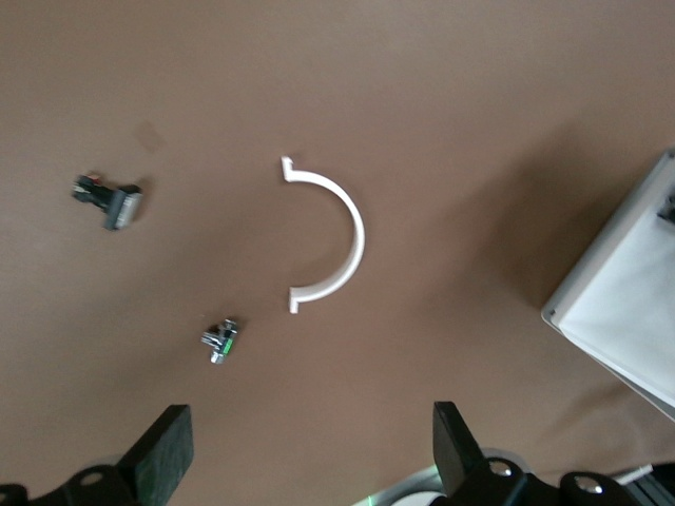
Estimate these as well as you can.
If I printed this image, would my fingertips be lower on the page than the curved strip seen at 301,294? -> Yes.
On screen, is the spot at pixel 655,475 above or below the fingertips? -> The spot at pixel 655,475 appears below the fingertips in the camera image.
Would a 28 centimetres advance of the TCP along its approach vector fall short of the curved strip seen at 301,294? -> Yes.
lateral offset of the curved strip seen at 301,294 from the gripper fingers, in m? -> From here, 0.041 metres to the left.
